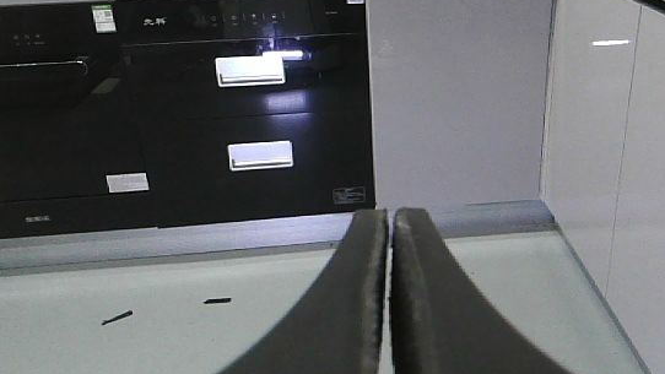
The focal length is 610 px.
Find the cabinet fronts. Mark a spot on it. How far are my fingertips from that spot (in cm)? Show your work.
Where the fingertips would meet: at (392, 257), depth ≈ 12.0 cm
Cabinet fronts: at (454, 85), depth ≈ 156.7 cm
Ahead = object depth - fingertip depth = 156.7 - 12.0 = 144.7 cm
Right of the fingertips ≈ 16.1 cm
Down from the fingertips ≈ -7.9 cm
Total distance = √(ahead² + right² + down²) = √(144.7² + 16.1² + (-7.9)²) = 145.8 cm
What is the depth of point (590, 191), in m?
1.353
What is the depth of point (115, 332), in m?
1.442
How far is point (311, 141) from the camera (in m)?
1.601
